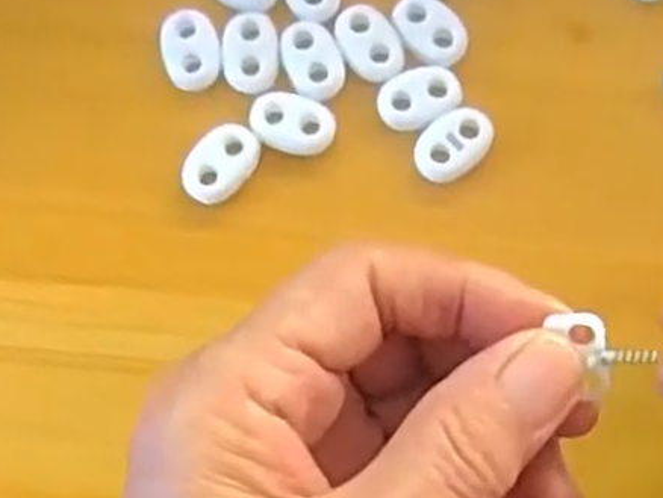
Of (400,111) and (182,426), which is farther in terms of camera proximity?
(400,111)

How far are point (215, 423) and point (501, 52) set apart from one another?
145 millimetres

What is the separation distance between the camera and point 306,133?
0.927ft

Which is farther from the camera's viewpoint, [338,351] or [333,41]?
[333,41]

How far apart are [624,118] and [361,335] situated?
11.8 cm

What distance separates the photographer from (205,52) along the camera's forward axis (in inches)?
11.38

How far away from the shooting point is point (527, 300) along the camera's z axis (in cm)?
20.6

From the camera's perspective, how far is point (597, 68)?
0.945 feet

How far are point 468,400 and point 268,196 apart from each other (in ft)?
0.345

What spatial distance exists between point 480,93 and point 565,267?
0.173ft

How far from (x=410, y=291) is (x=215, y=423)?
45mm

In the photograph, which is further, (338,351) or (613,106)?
(613,106)

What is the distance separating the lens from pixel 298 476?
7.80 inches

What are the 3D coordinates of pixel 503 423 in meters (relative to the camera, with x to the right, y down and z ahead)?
(0.032, 0.032, 0.196)

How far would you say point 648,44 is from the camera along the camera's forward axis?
0.288 metres

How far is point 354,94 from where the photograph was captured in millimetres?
286

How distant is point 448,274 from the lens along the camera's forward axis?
0.206 metres

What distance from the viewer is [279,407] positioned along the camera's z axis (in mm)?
197

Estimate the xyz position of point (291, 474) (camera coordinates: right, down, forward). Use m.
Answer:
(-0.007, 0.042, 0.197)

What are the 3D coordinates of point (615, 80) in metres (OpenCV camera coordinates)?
(0.078, -0.046, 0.286)

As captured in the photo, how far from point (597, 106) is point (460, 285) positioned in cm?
10.2
